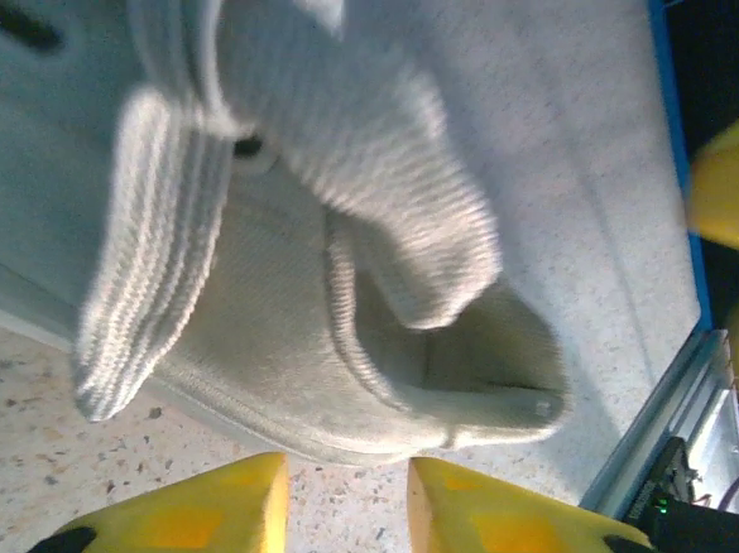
Would shoving the aluminium rail located at x=651, y=434 leftward bring it closer to the middle of the picture?
Answer: yes
After a quarter turn clockwise of the image, which of the aluminium rail located at x=651, y=434 or the shoe located at x=317, y=315 lies closer to the right edge?
Answer: the shoe
If the rule is 'grab the aluminium rail located at x=651, y=434 unless it is closer to the camera than the shoe located at x=317, y=315', should the aluminium rail located at x=651, y=434 be grabbed?
Answer: yes
To bring the aluminium rail located at x=651, y=434 and the gripper together by moving only the gripper, which way should it go in the camera view: right or left?
Answer: right
